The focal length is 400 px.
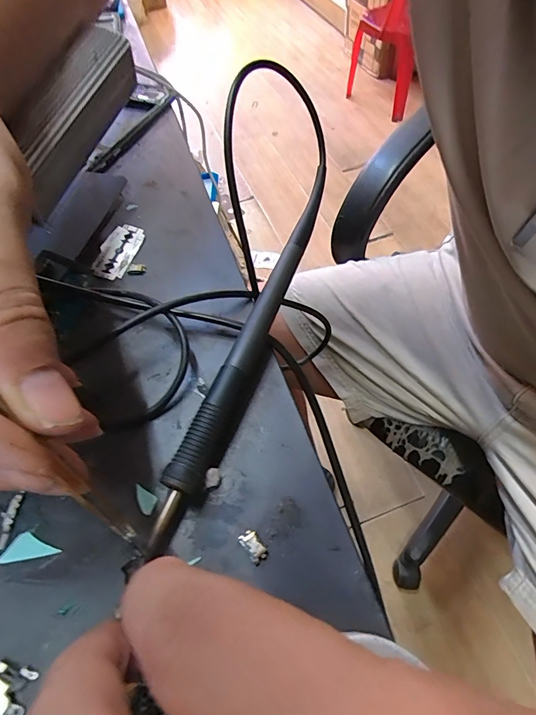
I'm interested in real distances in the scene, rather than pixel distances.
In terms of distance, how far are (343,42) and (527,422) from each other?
2.52 metres

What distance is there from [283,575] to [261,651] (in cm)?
9.0

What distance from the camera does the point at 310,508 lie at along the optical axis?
0.16m

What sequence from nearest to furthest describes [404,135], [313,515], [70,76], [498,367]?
[313,515] → [70,76] → [498,367] → [404,135]

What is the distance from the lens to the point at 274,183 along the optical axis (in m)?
1.57

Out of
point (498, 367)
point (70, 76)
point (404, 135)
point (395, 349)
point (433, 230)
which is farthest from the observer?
point (433, 230)

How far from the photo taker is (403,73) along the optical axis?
163.4 centimetres

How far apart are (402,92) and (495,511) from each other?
5.902 feet

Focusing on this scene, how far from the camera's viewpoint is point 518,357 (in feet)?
1.09

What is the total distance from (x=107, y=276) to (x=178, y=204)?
3.06 inches

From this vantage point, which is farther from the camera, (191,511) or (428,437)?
(428,437)

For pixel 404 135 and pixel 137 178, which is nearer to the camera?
pixel 137 178

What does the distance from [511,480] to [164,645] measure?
40.7 centimetres

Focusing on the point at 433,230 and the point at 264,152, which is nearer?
the point at 433,230

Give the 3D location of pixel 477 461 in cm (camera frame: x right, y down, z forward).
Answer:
(24.5, 12.2, 47.2)

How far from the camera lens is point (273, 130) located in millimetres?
1783

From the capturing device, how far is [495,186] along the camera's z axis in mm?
212

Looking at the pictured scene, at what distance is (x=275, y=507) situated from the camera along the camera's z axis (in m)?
0.16

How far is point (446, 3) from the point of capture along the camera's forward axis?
0.652ft

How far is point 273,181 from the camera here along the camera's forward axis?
1580 mm

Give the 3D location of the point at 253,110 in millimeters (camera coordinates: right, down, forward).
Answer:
(-68, -1202, 1957)

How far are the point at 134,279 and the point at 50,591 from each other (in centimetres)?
15.7

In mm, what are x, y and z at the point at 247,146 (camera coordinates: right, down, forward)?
(-89, -909, 1732)
